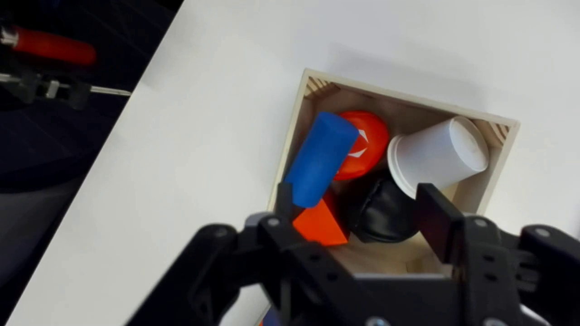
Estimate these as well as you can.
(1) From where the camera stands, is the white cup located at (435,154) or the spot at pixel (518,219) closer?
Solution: white cup located at (435,154)
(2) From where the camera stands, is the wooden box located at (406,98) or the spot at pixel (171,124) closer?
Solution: wooden box located at (406,98)
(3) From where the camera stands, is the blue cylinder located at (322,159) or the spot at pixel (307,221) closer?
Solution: blue cylinder located at (322,159)
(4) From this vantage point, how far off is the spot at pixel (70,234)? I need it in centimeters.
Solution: 36.5
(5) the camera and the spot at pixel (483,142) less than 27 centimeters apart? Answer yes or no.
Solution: yes
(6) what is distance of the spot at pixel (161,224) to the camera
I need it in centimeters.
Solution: 33.5
